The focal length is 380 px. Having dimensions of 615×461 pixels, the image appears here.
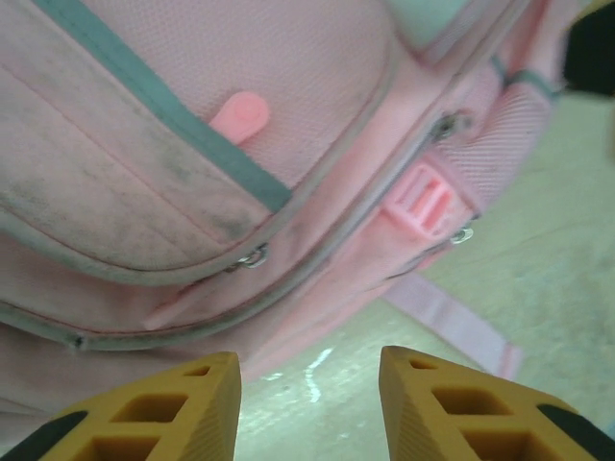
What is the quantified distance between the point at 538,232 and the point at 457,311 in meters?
0.09

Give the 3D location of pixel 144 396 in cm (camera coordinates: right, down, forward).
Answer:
(-3.1, 3.2, 7.2)

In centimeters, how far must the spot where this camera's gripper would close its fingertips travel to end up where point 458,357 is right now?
17.6

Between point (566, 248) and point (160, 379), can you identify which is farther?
point (566, 248)

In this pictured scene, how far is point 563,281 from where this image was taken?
0.27 meters

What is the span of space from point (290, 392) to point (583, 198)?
264 millimetres

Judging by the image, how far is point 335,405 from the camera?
0.21 metres

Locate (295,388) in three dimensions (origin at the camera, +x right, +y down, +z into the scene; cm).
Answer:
(-0.5, 8.4, 20.0)

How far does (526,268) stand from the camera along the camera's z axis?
261mm

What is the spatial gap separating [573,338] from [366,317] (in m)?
0.17

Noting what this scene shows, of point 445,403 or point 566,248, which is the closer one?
point 445,403

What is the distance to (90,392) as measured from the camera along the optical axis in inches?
4.78

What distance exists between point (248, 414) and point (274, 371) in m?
0.02

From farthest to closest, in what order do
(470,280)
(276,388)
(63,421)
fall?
(470,280)
(276,388)
(63,421)

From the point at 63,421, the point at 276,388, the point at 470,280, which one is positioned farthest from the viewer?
the point at 470,280

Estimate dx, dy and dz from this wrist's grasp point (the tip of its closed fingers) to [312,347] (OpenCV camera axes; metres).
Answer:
(0.003, 0.029, 0.112)

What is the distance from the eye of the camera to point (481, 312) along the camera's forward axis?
24.4 centimetres

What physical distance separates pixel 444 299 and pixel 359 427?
92 mm

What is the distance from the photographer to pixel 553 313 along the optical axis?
0.27 metres

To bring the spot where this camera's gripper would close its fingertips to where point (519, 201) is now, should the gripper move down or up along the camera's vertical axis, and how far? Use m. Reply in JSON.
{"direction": "up", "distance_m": 0.055}

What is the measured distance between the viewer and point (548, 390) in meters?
0.26

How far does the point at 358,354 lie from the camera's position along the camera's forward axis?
0.21 m

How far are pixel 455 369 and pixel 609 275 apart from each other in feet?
0.96

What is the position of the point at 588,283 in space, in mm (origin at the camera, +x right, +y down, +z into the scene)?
(213, 40, 280)

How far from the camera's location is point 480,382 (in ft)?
0.23

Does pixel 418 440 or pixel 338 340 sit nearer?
pixel 418 440

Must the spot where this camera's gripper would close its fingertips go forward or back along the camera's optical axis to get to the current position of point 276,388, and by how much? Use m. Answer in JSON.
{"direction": "forward", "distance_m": 0.103}
